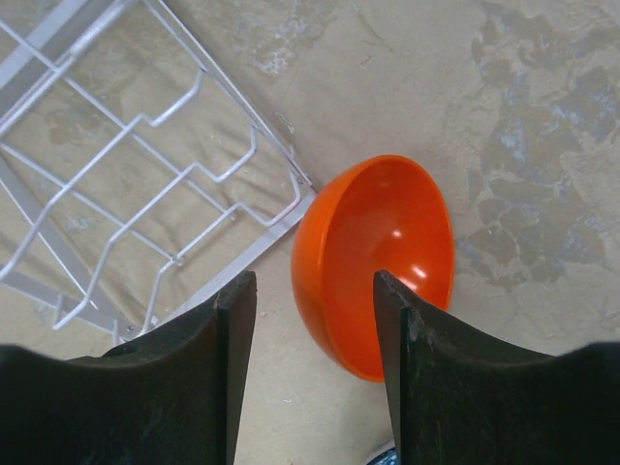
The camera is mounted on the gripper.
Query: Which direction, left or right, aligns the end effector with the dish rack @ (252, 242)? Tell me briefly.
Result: Left.
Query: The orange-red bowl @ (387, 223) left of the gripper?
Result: No
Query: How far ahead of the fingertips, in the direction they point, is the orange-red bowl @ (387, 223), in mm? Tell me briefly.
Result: Roughly 56 mm ahead of the tips.
